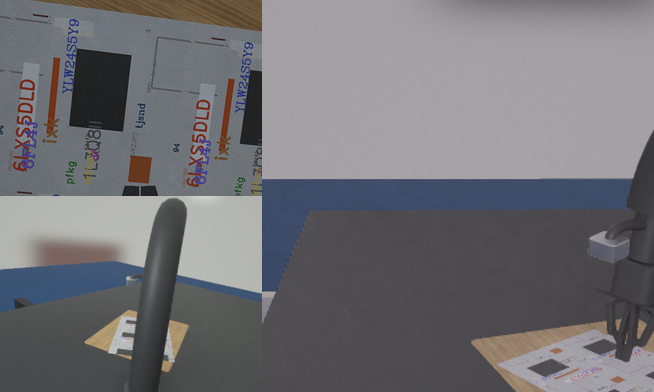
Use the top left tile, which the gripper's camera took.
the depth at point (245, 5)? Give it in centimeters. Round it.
19 centimeters
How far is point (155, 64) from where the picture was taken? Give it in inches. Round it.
7 inches
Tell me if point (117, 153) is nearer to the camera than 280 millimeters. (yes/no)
yes
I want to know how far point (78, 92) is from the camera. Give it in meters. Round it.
0.19 meters
